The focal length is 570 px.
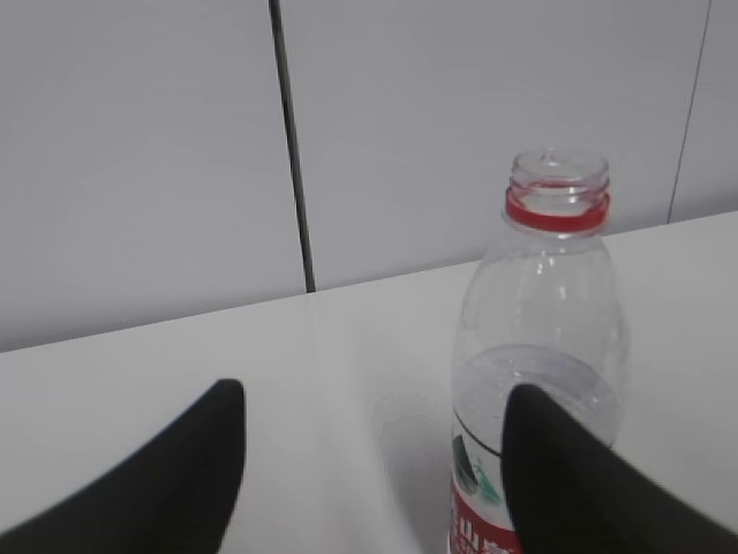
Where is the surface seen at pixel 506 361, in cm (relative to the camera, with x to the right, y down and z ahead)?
(4.6, 3.5, 19.1)

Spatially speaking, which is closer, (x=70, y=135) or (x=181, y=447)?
(x=181, y=447)

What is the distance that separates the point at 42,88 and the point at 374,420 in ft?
1.092

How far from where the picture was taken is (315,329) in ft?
1.569

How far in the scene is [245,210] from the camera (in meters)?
0.492

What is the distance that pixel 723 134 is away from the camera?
585 millimetres

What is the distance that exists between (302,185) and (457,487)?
0.322 metres

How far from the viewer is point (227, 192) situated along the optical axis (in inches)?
18.92

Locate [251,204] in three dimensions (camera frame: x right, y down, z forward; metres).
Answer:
(-0.101, -0.046, 0.491)

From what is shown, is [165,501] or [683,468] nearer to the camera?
[165,501]

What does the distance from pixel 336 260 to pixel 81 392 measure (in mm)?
234

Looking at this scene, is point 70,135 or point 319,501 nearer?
point 319,501

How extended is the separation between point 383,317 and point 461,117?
0.622 feet

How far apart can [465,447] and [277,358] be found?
0.857 feet

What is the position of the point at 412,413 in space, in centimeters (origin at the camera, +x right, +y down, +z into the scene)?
(2.9, 10.5, 38.3)

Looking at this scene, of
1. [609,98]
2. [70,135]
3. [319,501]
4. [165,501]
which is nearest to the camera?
[165,501]

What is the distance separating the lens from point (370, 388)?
40.9 cm

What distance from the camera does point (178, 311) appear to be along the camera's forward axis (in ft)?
1.711

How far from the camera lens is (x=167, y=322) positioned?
1.647 ft

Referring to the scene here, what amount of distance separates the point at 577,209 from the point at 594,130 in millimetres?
415

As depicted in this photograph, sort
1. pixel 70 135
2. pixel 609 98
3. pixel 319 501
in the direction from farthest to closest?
pixel 609 98 → pixel 70 135 → pixel 319 501

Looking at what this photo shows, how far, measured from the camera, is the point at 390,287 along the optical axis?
1.737ft

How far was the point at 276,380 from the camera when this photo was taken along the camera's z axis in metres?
0.424
